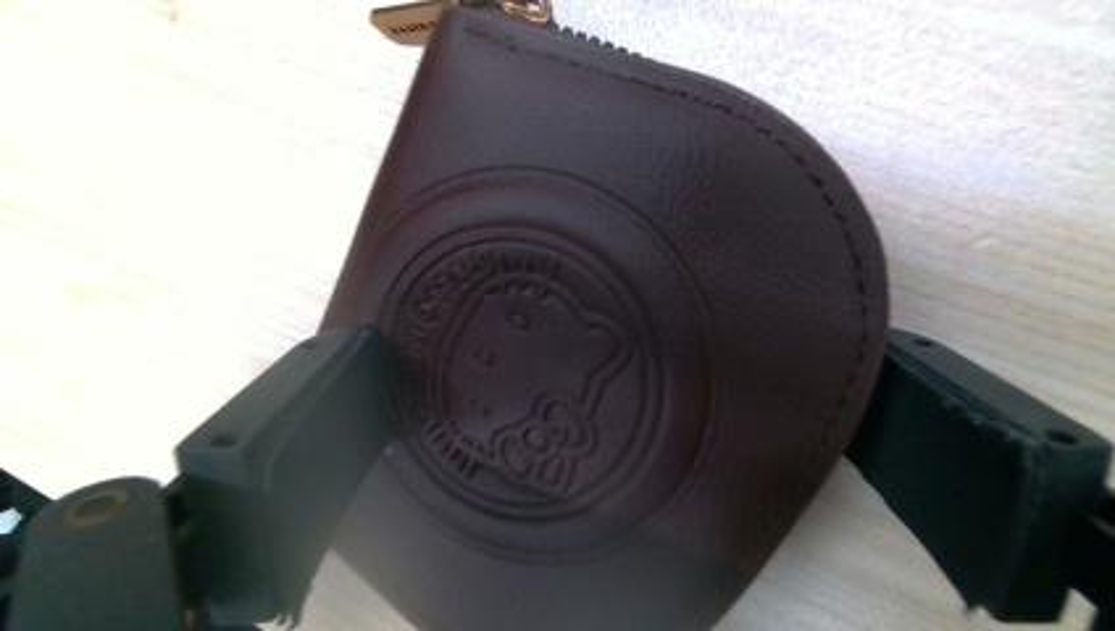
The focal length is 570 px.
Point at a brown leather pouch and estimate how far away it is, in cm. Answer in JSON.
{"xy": [614, 272], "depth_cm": 8.5}
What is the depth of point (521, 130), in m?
0.085
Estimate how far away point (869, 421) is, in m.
0.082
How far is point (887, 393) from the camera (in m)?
0.078
